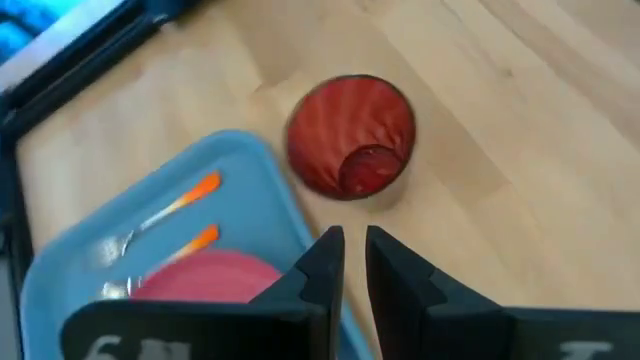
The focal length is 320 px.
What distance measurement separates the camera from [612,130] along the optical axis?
0.259 m

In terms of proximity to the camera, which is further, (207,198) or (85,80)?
(85,80)

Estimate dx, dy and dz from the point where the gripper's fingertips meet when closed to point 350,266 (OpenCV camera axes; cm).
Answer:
(1.5, 5.7, 18.7)

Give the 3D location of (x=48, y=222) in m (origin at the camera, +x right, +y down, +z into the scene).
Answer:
(-0.376, 0.054, 0.439)

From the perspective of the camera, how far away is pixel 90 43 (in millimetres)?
458

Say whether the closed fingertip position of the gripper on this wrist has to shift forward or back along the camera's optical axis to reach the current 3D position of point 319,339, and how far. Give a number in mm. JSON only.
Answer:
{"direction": "back", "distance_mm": 69}

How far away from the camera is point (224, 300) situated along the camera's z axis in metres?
0.310

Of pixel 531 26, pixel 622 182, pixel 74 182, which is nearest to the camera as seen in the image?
pixel 622 182

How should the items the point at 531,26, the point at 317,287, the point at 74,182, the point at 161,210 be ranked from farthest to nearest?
the point at 74,182, the point at 161,210, the point at 531,26, the point at 317,287

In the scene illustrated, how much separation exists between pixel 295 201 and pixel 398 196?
9.8 centimetres

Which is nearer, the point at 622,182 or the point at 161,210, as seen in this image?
the point at 622,182

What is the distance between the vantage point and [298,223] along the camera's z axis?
30.0 centimetres

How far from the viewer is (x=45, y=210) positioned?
448mm

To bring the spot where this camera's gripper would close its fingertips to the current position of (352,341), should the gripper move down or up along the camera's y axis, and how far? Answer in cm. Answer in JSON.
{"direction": "down", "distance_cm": 10.7}

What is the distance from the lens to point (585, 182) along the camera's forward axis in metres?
0.255

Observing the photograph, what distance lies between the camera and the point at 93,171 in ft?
1.447

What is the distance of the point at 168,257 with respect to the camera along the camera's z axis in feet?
1.174

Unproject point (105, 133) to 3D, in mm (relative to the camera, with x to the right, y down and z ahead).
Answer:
(-310, -71, 456)

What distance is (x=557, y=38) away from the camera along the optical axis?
29.4cm

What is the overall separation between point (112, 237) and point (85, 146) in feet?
0.535

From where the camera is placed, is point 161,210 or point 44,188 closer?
point 161,210

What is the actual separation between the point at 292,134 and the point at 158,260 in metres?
0.244

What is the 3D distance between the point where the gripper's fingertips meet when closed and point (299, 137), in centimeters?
14.0

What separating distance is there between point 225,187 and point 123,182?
0.161 m

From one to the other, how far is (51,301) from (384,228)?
15.66 inches

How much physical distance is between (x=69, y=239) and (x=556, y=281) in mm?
506

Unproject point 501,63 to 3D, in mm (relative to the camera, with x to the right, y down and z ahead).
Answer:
(169, -114, 304)
